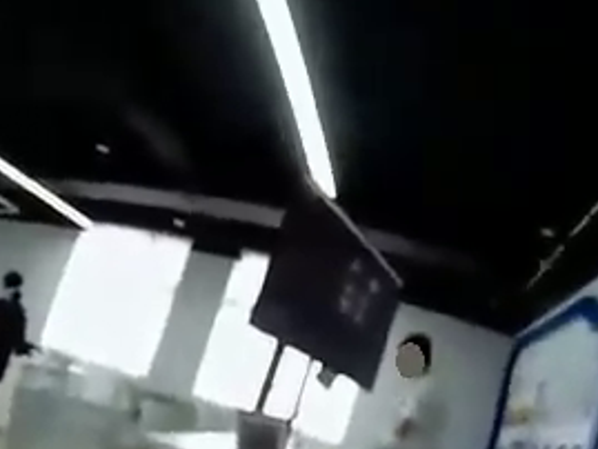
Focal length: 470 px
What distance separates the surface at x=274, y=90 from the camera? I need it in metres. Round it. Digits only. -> 3.03
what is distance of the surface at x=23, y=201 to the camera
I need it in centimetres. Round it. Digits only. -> 554
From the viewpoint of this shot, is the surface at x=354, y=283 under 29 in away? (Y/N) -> N
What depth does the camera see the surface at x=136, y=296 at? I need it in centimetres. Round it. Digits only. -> 524
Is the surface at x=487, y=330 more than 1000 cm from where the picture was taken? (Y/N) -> N
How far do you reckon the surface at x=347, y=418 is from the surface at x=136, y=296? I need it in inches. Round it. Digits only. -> 110
